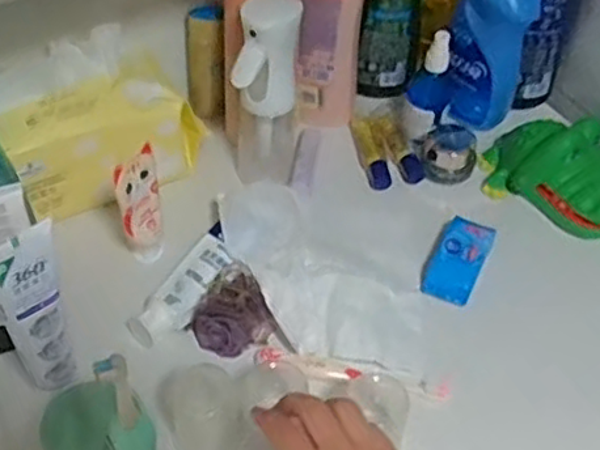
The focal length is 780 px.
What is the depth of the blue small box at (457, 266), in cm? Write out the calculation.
Edges: (474, 222), (438, 299)
Physical size ≈ 7.6 cm
Size in pixels = sqrt((474 - 438)^2 + (299 - 222)^2) = 85 px
Depth = focal length * physical size / size in pixels = 780 * 7.6 / 85 = 69.7 cm
